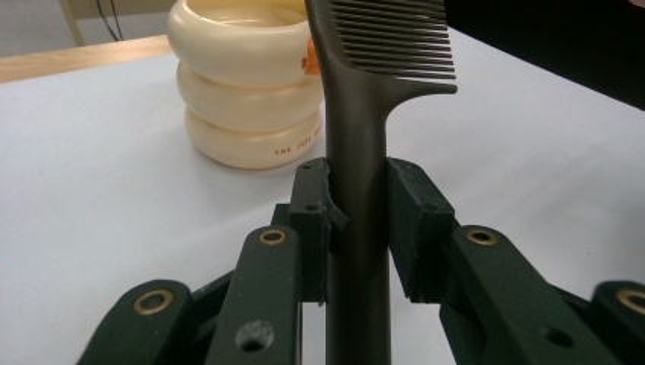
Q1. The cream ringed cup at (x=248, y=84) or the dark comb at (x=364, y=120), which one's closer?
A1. dark comb

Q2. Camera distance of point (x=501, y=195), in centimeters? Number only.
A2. 25.2

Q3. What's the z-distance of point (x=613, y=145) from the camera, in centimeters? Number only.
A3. 32.1

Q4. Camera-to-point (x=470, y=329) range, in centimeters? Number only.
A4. 6.5

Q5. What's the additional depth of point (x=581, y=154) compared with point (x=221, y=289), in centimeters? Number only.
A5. 23.6

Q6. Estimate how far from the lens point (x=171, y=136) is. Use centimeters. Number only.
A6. 25.8

